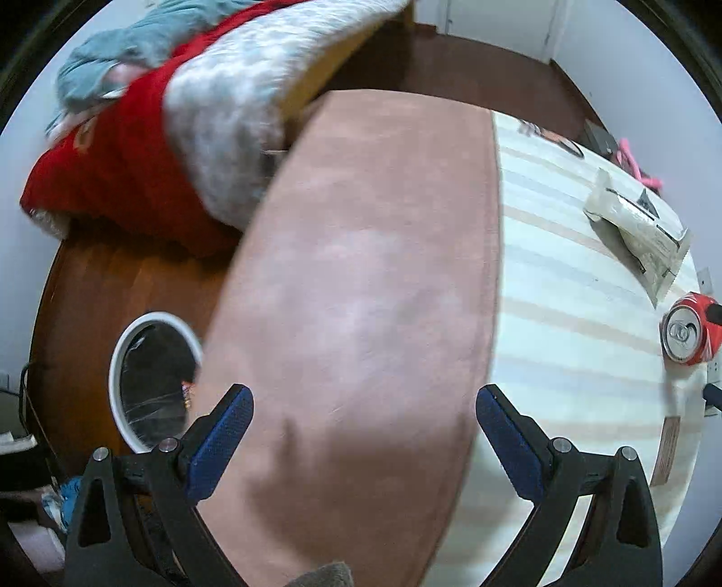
> Given pixel [309, 463] and pixel [136, 411], return the one closer to the camera.
(A) pixel [136, 411] (B) pixel [309, 463]
B
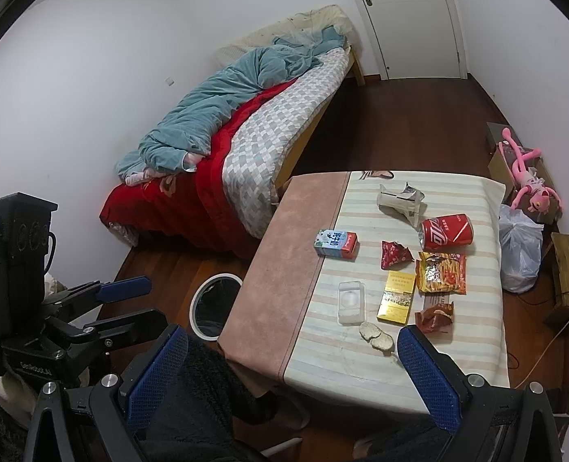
> Given pixel [438, 159] and pixel [313, 354], return the one closer to the camera.
(A) pixel [313, 354] (B) pixel [438, 159]
A
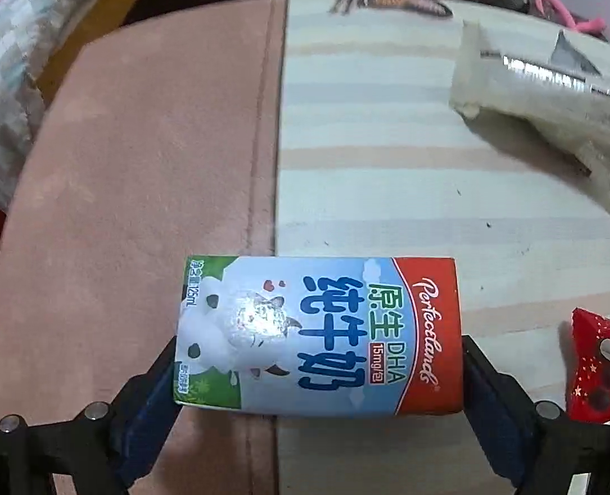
> Given pixel [171, 71] and pixel [478, 290], return the one closer to the camera.
(A) pixel [171, 71] (B) pixel [478, 290]
B
